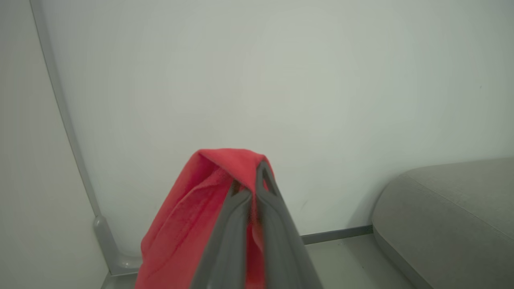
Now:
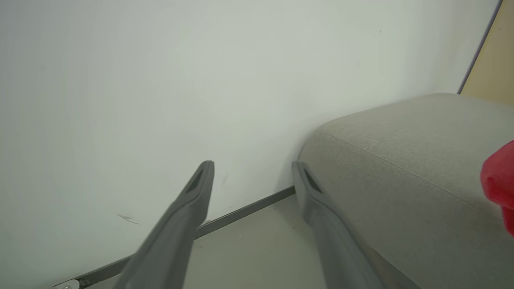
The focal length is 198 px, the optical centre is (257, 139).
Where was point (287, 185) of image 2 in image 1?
[361, 224]
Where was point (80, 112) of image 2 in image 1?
[222, 133]
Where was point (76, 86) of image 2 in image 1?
[225, 115]
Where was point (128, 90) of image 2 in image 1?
[255, 122]
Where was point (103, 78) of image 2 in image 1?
[242, 112]
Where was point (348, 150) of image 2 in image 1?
[435, 200]
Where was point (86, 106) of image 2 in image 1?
[227, 129]
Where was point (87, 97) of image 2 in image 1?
[230, 123]
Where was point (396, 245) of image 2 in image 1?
out of view
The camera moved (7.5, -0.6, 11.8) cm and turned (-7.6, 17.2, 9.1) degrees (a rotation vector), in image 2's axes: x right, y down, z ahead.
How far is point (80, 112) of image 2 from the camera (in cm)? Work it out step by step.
In image 1: (222, 133)
Lens distortion: too large to triangulate
Depth ≈ 33.9 cm
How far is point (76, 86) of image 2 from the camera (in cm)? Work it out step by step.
In image 1: (225, 115)
Lens distortion: too large to triangulate
Depth ≈ 32.1 cm
